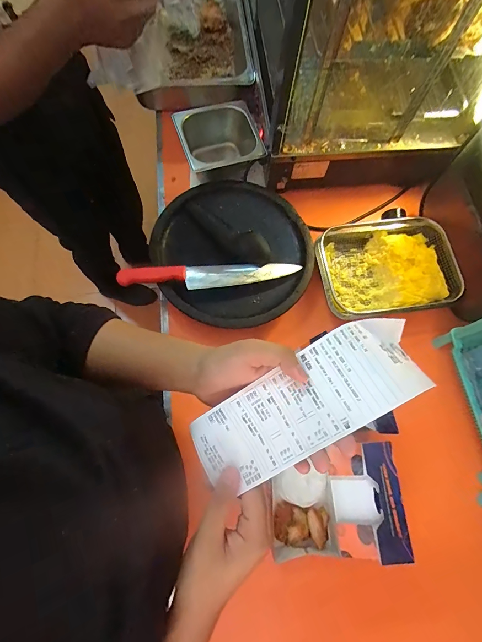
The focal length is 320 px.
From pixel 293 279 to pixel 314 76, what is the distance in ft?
1.172

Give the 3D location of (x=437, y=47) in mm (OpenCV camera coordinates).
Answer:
(363, -507, 583)

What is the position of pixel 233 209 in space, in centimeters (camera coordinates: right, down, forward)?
(-1.8, -25.5, 72.1)

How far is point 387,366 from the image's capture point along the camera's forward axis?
0.262m

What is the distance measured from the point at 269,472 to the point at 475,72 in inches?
33.08

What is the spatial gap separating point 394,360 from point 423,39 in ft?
2.148

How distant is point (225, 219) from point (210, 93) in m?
0.379

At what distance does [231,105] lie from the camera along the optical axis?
0.740m

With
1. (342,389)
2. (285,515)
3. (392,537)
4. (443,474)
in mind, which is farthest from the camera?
(443,474)

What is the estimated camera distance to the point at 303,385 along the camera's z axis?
278 mm

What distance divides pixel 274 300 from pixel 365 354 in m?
0.412

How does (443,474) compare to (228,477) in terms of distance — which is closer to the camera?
(228,477)

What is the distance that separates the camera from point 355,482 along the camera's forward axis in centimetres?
53.7

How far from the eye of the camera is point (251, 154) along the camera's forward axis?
70.4 centimetres

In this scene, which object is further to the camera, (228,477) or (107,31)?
(107,31)

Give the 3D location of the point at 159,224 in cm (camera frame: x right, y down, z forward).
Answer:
(-17.2, -20.4, 66.8)

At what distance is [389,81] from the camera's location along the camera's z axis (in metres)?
0.621

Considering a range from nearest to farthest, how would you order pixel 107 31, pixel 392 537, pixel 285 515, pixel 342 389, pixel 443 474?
pixel 342 389 < pixel 107 31 < pixel 392 537 < pixel 285 515 < pixel 443 474

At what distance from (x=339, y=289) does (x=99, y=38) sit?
0.595 m

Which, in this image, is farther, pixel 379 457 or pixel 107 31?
pixel 379 457

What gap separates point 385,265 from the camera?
73.2cm

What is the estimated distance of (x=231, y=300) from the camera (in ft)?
2.174

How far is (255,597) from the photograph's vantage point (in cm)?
55.4
